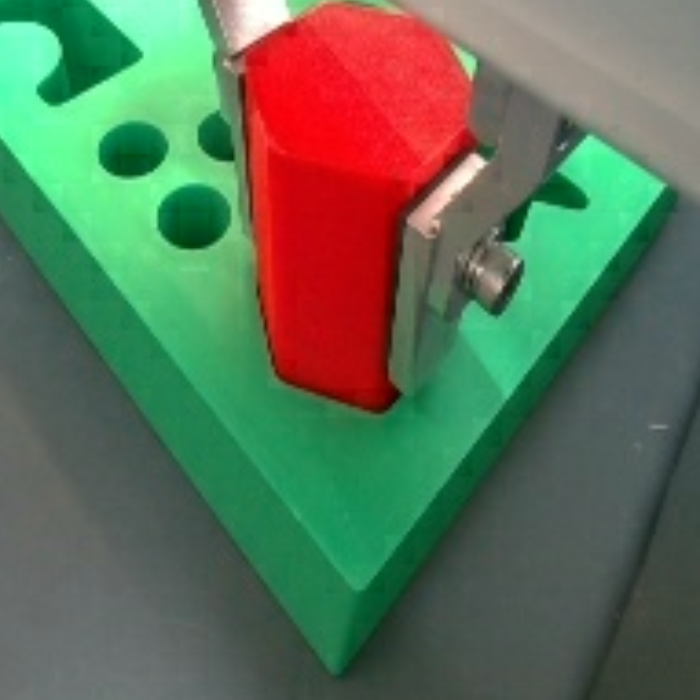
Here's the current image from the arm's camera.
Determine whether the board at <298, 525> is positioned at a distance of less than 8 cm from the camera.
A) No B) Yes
A
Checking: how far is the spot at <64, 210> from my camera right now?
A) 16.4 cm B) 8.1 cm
A
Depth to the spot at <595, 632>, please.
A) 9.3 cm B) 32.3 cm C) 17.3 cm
C
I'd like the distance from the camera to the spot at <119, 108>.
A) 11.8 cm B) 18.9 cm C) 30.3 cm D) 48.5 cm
B
